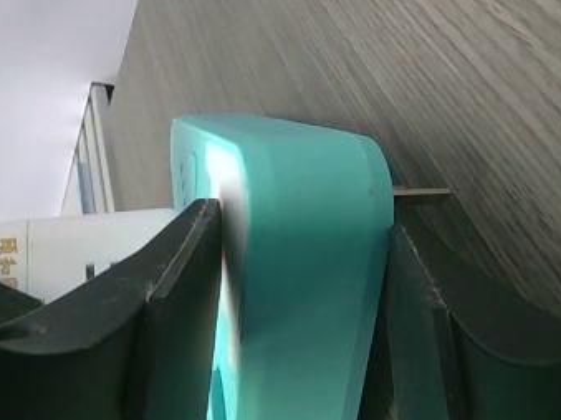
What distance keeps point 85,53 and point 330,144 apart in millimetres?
429

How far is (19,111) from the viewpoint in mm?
538

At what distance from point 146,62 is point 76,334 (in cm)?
33.9

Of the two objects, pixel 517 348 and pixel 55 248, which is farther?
pixel 55 248

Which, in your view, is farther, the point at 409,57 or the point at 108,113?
the point at 108,113

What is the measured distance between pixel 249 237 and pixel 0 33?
1.424ft

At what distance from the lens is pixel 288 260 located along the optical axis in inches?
4.91

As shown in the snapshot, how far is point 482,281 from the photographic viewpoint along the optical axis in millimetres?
98

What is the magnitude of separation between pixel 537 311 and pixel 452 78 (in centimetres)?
7.6

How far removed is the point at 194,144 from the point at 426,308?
9.8 cm

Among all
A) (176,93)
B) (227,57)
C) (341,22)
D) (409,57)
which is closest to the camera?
(409,57)

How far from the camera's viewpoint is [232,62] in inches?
10.67

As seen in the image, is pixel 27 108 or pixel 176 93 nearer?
pixel 176 93

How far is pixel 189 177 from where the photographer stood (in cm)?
18.2

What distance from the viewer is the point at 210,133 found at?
0.513 feet

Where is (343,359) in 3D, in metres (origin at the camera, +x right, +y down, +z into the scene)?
(0.013, 0.031, 0.139)

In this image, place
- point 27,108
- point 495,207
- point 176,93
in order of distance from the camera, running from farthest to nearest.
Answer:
point 27,108 > point 176,93 > point 495,207

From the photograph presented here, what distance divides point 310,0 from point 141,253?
131mm

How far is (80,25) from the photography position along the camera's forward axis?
19.37 inches

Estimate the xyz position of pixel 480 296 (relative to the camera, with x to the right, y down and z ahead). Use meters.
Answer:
(0.028, 0.012, 0.092)

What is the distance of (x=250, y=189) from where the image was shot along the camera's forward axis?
12.2cm

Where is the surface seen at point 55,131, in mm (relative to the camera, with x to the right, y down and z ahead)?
(-194, -69, 565)

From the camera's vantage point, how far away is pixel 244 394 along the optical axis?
0.140 meters
